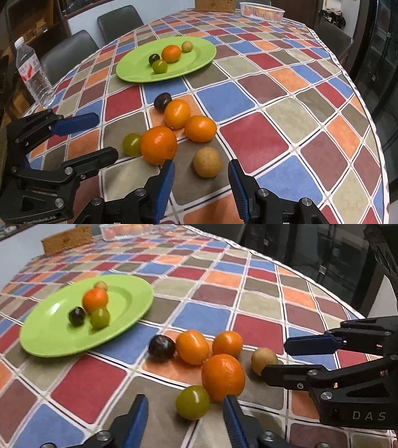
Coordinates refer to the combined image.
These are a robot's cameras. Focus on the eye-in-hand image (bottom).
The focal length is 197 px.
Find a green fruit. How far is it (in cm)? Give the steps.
Position in the image: (192, 402)
Opposite edges: (176, 411), (209, 395)
Size in pixels = √((209 − 176)² + (411 − 395)²) = 37 px
Real size ≈ 2.8 cm
Depth = focal length × real size ÷ size in pixels = 197 × 2.8 ÷ 37 = 14.9 cm
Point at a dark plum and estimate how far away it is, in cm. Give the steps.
Position in the image: (161, 348)
Opposite edges: (148, 344), (174, 354)
Size in pixels = √((174 − 148)² + (354 − 344)²) = 28 px
Real size ≈ 2.7 cm
Depth = focal length × real size ÷ size in pixels = 197 × 2.7 ÷ 28 = 19.0 cm
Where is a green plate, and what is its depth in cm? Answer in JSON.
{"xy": [130, 298], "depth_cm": 28.7}
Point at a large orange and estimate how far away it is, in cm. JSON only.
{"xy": [223, 377], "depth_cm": 14.8}
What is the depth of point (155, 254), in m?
0.497
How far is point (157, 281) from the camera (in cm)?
35.8
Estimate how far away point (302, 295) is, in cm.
33.0
